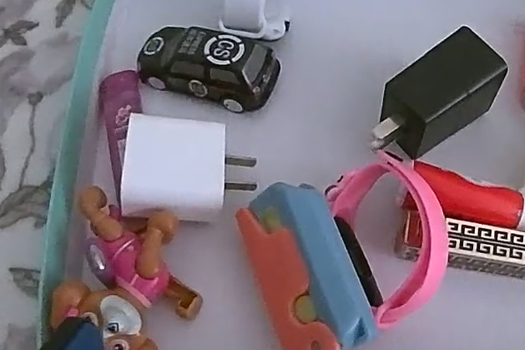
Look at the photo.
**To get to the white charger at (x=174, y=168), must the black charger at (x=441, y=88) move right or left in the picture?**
left

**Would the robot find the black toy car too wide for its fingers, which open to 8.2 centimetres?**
no

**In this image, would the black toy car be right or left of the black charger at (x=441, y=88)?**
left

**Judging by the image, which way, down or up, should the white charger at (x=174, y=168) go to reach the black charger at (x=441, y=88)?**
up

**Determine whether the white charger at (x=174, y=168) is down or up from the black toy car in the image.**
down

